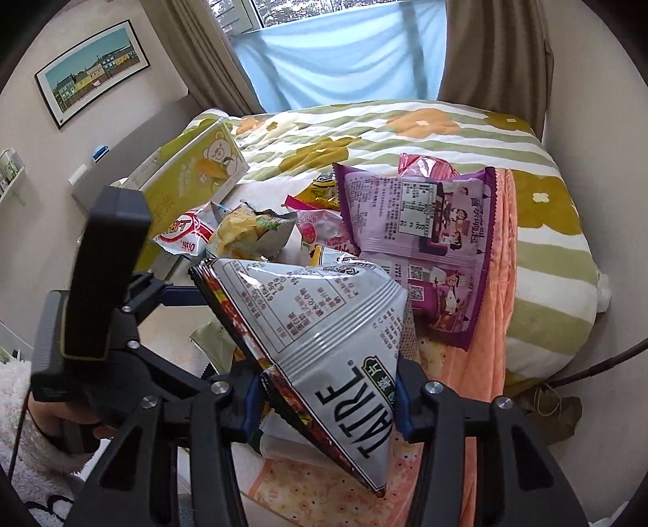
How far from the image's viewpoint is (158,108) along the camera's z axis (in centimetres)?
101.1

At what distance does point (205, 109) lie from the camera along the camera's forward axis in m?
1.240

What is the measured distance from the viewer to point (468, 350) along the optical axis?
0.528 feet

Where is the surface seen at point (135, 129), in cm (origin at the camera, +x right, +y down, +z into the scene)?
(-108.7, -84.9, 92.3)

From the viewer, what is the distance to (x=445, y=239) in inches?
5.88

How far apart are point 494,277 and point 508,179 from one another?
0.158 metres

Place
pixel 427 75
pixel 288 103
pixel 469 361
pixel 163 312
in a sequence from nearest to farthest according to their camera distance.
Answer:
pixel 469 361 → pixel 163 312 → pixel 427 75 → pixel 288 103

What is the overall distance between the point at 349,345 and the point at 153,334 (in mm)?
283

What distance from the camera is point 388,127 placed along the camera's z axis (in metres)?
0.745

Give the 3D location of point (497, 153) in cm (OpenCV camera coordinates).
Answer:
(50.2, -35.9, 52.8)

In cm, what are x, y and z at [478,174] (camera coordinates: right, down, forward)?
(11.2, -7.5, 14.5)

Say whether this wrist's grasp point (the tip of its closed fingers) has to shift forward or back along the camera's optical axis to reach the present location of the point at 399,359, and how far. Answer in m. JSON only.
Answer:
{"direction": "back", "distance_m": 0.027}

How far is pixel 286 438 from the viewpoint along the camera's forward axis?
0.442 ft

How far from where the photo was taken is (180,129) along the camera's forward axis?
44.99 inches

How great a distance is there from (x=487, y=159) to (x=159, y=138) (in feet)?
5.205

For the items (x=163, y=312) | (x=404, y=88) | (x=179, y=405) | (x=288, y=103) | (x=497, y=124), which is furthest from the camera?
(x=288, y=103)

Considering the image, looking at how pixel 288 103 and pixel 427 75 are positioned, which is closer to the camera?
pixel 427 75

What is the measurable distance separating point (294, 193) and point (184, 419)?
1.055ft

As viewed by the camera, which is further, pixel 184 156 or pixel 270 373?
pixel 184 156

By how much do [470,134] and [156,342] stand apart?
3.128ft

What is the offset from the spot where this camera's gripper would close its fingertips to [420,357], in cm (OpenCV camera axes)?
(6.5, 1.9, 2.7)

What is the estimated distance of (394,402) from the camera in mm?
90

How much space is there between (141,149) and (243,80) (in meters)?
0.725

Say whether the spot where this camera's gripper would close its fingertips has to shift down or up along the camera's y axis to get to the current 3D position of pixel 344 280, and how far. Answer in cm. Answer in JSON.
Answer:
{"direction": "up", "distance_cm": 3.5}

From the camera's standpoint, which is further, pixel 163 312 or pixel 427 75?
pixel 427 75

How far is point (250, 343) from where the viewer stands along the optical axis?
0.085m

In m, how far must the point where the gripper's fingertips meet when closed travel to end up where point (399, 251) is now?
0.074
